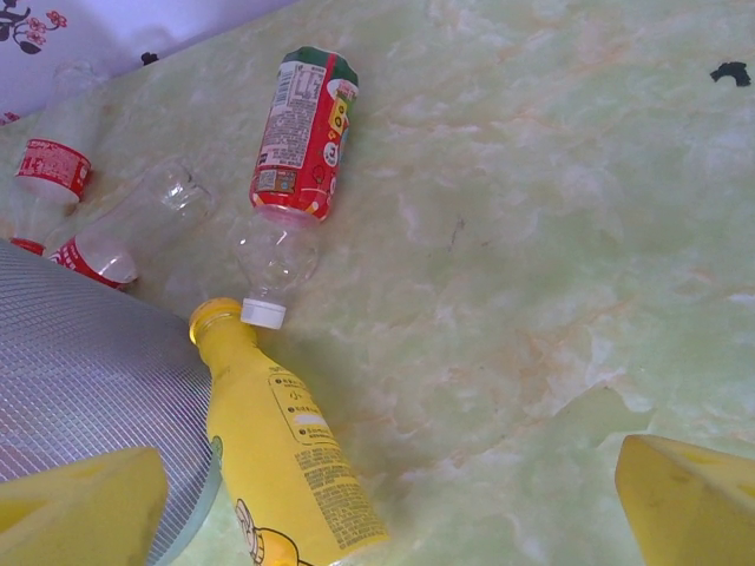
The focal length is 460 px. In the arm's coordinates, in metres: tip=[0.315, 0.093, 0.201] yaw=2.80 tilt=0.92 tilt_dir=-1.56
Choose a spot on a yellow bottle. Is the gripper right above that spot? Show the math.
Yellow bottle: at (304, 513)
Where the gripper would land: (531, 472)
Offset right in the image ≈ -0.098 m
Offset up in the image ≈ -0.017 m
Image right, in the arm's axes = (cos(yaw), sin(yaw)) = (cos(2.80), sin(2.80)) = (-0.942, 0.335)
Image up, in the arm's axes = (-sin(yaw), cos(yaw)) = (-0.335, -0.942)
Move = offset right × image right + offset up × image up = -0.098 × (-0.942, 0.335) + (-0.017) × (-0.335, -0.942) = (0.098, -0.017) m
New position = tip + move = (0.315, 0.093) + (0.098, -0.017) = (0.413, 0.076) m
Length of the move = √(0.098² + (-0.017)²) = 0.099 m
Lined up (within 0.02 m)? 0.099 ≥ 0.02, so no
